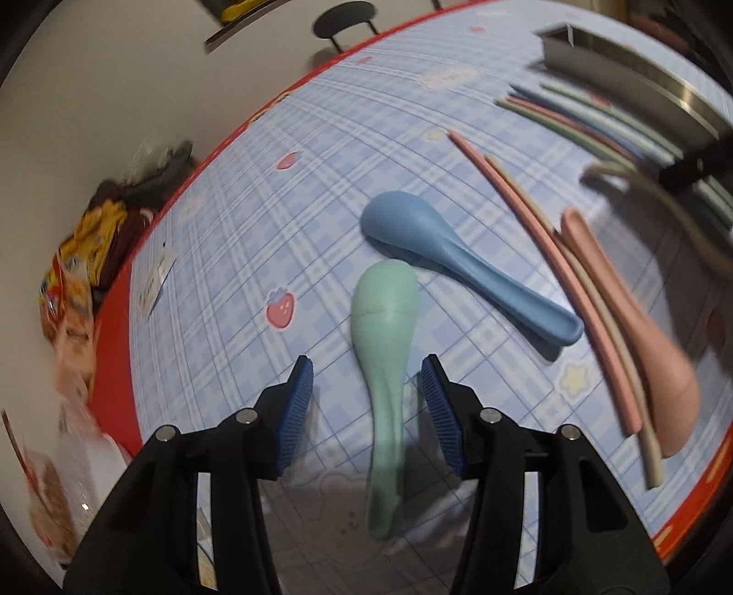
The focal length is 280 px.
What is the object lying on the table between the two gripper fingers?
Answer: It is a spoon, lying face down.
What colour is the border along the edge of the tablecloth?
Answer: The border is mostly red.
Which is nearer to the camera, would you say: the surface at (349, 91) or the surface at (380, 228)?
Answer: The surface at (380, 228)
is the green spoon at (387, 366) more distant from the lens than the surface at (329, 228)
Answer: No
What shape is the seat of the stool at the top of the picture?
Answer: The stool's seat is round.
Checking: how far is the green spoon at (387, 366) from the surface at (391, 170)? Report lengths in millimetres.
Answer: 138 mm
